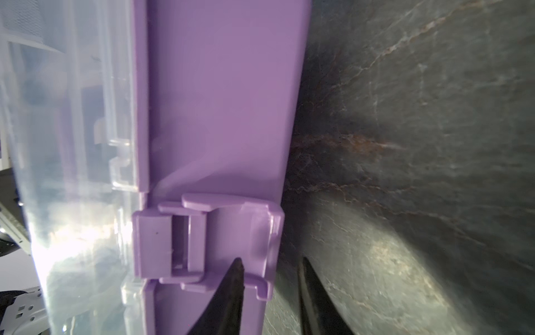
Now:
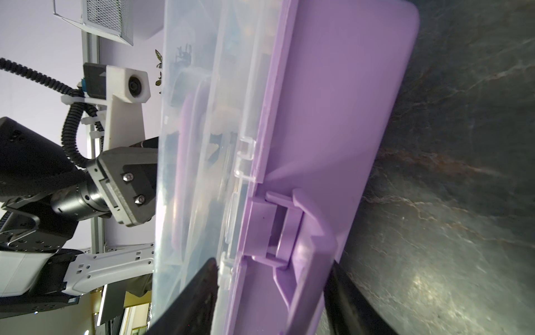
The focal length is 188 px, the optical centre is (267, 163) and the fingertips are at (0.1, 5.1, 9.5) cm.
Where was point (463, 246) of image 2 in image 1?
[380, 224]
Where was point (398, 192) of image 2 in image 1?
[327, 177]
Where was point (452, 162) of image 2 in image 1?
[365, 141]
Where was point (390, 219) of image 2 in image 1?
[323, 206]
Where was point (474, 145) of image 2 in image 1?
[379, 121]
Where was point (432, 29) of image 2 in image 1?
[339, 10]
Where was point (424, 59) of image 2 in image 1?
[335, 40]
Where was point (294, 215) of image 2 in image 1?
[197, 222]
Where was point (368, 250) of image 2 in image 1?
[310, 240]
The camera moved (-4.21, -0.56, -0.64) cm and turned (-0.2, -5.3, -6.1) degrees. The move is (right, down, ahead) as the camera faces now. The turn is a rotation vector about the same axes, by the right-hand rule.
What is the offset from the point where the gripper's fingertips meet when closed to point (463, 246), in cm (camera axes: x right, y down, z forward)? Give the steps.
Match in image 1: (380, 224)
Lens distortion: small
With the camera's turn undone = (380, 224) rotated by (0.2, 5.3, 6.1) degrees = (397, 240)
Disparity in x = 397 - 463 = -66 px
Pixels from centre = 397 - 267 = 130 px
Depth = (focal length * move right - pixels from centre * move ahead) / disparity = (188 * (-4.21) - 130 * (-0.64)) / (-66) = (-791.48 - (-83.2)) / (-66) = -708.28 / (-66) = 10.7 cm
Right of the camera ≈ 11.2 cm
Down from the camera ≈ 4.5 cm
Offset = (right, down, depth) - fingertips = (11.2, 4.5, 10.7) - (0.1, 5.1, 9.5) = (11.1, -0.6, 1.2) cm
If I closed now, would that point be between the fingertips? no
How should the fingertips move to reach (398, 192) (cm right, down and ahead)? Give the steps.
Match in image 1: (327, 177)
Lens distortion: small
With the camera's turn undone = (327, 177) rotated by (0.2, 5.3, 6.1) degrees = (345, 184)
Disparity in x = 345 - 398 = -53 px
Pixels from centre = 345 - 267 = 78 px
Depth = (focal length * move right - pixels from centre * move ahead) / disparity = (188 * (-4.21) - 78 * (-0.64)) / (-53) = (-791.48 - (-49.92)) / (-53) = -741.56 / (-53) = 14.0 cm
Right of the camera ≈ 9.7 cm
Down from the camera ≈ 2.0 cm
Offset = (right, down, depth) - fingertips = (9.7, 2.0, 14.0) - (0.1, 5.1, 9.5) = (9.6, -3.1, 4.5) cm
If I closed now, would that point be between the fingertips? no
